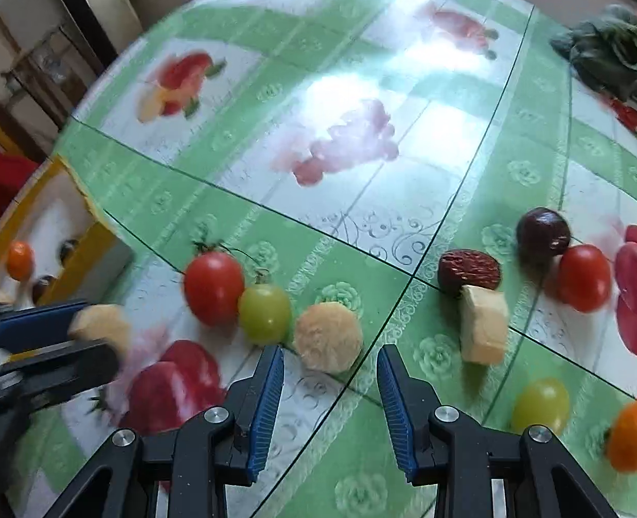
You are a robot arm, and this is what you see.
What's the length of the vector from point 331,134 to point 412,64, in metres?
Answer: 0.113 metres
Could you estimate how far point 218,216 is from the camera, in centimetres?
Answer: 18.7 centimetres
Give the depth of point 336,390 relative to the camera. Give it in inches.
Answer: 5.1 inches
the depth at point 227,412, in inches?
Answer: 3.0 inches
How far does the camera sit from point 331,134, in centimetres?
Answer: 20.0 centimetres
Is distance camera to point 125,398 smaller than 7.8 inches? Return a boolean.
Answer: true
